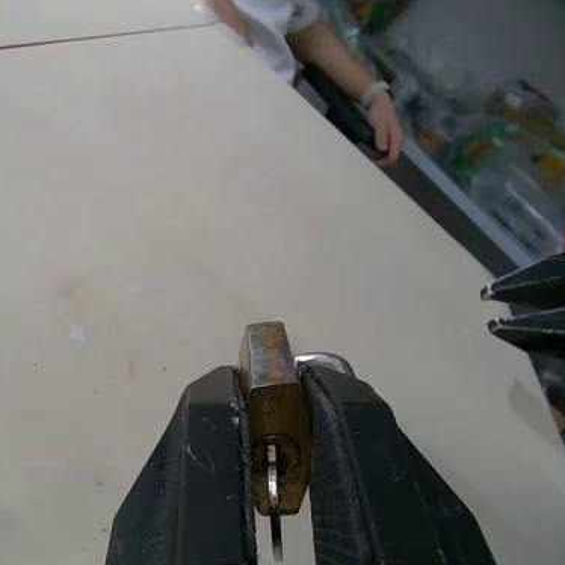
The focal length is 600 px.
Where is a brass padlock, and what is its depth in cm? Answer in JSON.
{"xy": [277, 426], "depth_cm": 9.2}
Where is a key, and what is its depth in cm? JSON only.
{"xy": [274, 520], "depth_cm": 9.3}
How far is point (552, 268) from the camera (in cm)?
18.0
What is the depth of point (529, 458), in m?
0.331
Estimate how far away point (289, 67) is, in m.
0.864
